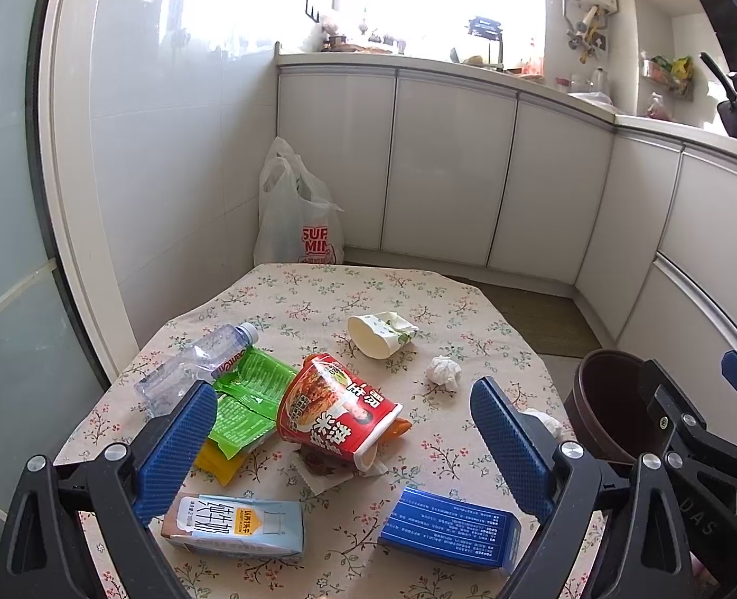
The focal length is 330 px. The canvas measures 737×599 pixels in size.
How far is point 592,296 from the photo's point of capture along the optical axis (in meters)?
0.99

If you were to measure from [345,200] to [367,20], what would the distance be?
41.56 inches

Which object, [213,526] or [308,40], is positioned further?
[308,40]

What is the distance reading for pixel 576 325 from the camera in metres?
1.04

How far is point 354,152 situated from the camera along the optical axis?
100.8 centimetres

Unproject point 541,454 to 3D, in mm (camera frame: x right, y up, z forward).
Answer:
(46, -40, 70)

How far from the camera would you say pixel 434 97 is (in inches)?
34.70

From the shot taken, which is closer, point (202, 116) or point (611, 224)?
point (202, 116)

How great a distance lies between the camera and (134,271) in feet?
1.63

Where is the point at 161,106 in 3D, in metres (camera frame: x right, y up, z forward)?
(-0.389, 0.372, 0.449)

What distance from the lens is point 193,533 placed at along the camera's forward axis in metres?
0.18

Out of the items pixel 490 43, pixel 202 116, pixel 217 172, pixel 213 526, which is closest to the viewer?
pixel 213 526

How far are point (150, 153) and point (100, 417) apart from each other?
469mm

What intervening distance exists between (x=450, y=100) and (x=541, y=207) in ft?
1.59

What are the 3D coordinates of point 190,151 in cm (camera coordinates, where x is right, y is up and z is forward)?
(-38.7, 32.6, 58.6)

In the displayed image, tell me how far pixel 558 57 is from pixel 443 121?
3.199 feet

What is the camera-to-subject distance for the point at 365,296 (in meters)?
0.58

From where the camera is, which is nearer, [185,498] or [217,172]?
[185,498]

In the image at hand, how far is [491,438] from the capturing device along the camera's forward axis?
0.10 m

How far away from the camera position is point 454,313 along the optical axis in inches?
22.18

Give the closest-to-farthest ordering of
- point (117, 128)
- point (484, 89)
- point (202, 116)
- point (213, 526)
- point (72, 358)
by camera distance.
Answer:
point (213, 526) < point (72, 358) < point (117, 128) < point (202, 116) < point (484, 89)

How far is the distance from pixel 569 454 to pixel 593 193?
1.25m

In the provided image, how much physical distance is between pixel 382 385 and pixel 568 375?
0.71 metres
